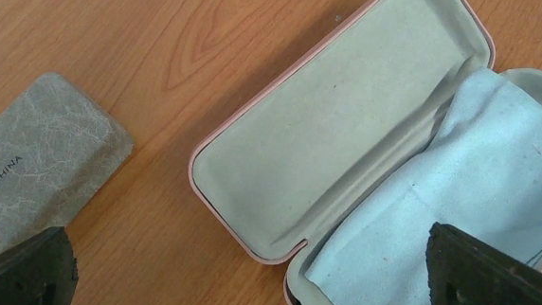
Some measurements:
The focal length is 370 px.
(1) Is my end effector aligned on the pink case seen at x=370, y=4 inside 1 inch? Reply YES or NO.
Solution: NO
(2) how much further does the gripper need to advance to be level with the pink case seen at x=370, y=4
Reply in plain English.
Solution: In the gripper's forward direction, the gap from the tips to the pink case seen at x=370, y=4 measures 11.4 centimetres.
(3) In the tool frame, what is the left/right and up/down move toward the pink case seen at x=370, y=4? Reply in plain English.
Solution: The sideways and vertical offset from the gripper's axis to the pink case seen at x=370, y=4 is 6.0 centimetres right and 4.5 centimetres up.
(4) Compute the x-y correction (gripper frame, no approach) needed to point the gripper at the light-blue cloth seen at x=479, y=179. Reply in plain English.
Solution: In the gripper's own frame, pointing the fingers straight at the light-blue cloth seen at x=479, y=179 calls for a shift of 10.4 centimetres right and 2.4 centimetres down.
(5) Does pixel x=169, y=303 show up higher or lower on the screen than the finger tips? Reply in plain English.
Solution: In the photo, pixel x=169, y=303 appears lower than the finger tips.
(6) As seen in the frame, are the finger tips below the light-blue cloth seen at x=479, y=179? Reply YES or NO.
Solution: YES.
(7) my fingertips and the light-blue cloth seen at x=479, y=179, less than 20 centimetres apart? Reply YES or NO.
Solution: YES
